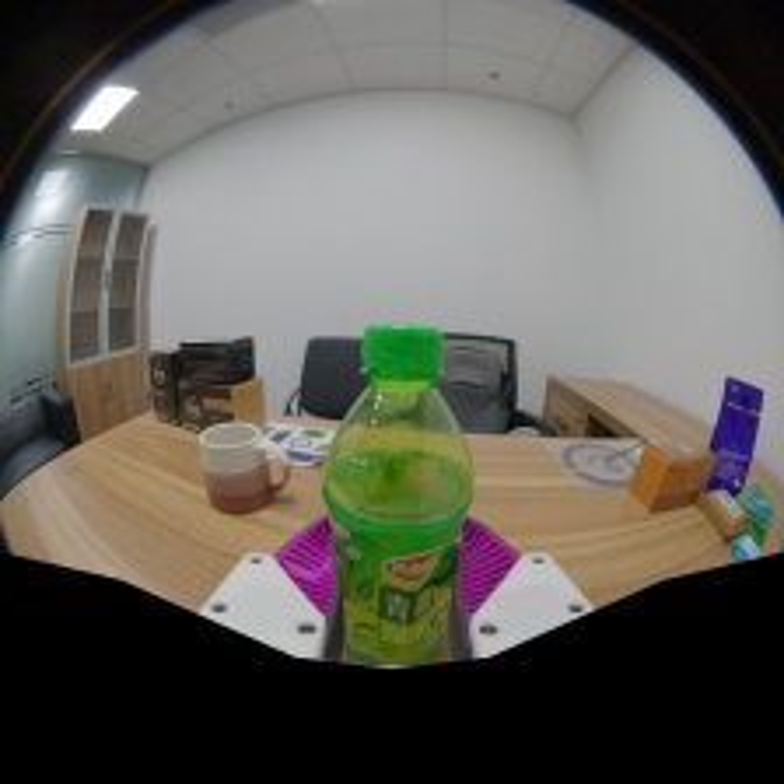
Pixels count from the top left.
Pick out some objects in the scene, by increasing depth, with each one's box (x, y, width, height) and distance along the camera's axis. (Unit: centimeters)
1. white and brown mug: [200, 424, 90, 90]; 27.2 cm
2. black and brown box: [178, 336, 78, 49]; 43.7 cm
3. black and brown box: [178, 378, 88, 52]; 45.6 cm
4. black and brown box: [150, 350, 32, 74]; 46.4 cm
5. wooden desk: [542, 378, 242, 175]; 88.3 cm
6. wooden cabinet: [542, 378, 95, 60]; 94.6 cm
7. black office chair: [438, 332, 118, 106]; 112.7 cm
8. black armchair: [284, 332, 272, 106]; 112.7 cm
9. black office chair: [284, 336, 84, 84]; 143.9 cm

